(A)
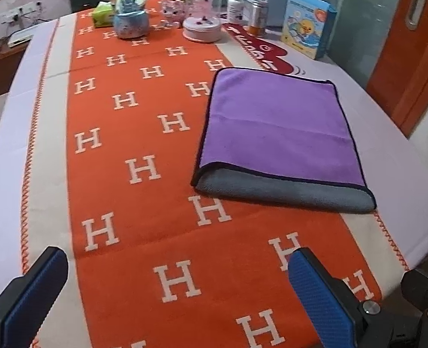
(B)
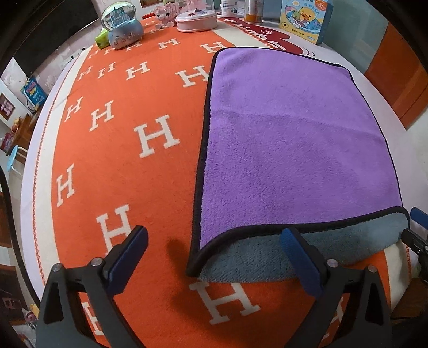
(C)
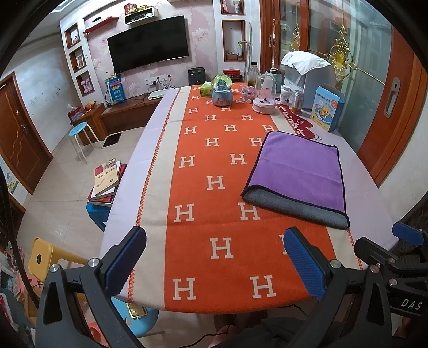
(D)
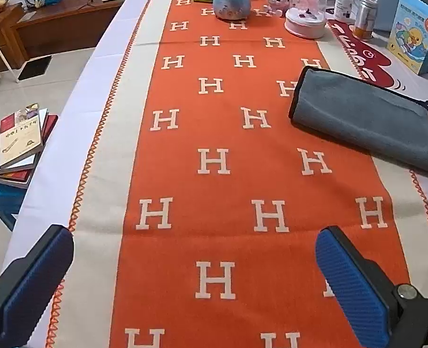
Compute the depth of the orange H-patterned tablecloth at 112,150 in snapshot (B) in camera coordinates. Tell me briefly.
Somewhere near 0.167 metres.
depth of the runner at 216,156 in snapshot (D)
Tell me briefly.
Close to 0.433 metres.
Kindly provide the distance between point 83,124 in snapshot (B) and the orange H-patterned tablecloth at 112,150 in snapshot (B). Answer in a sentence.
They're about 0.106 metres apart.
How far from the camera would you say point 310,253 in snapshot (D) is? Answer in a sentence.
That's 0.342 metres.
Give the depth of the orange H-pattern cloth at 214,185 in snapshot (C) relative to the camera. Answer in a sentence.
The depth is 0.428 metres.
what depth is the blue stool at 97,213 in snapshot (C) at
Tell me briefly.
0.725 metres, roughly.
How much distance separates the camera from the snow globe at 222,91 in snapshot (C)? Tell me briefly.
Roughly 0.679 metres from the viewpoint.
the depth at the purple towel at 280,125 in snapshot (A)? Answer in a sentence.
The camera is 0.466 metres from the purple towel at 280,125 in snapshot (A).
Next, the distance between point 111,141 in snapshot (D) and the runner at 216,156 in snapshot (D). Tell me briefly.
Approximately 0.174 metres.
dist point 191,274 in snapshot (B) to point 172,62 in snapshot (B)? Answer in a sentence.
That's roughly 0.301 metres.
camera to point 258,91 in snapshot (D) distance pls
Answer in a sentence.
Point 258,91 in snapshot (D) sits about 0.517 metres away.
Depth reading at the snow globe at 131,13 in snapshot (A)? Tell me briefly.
Roughly 0.590 metres.
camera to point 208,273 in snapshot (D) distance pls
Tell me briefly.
About 0.332 metres from the camera.
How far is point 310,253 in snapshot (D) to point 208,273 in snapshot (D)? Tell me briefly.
~0.129 metres
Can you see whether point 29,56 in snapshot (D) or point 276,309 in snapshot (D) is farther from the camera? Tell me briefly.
Point 29,56 in snapshot (D).
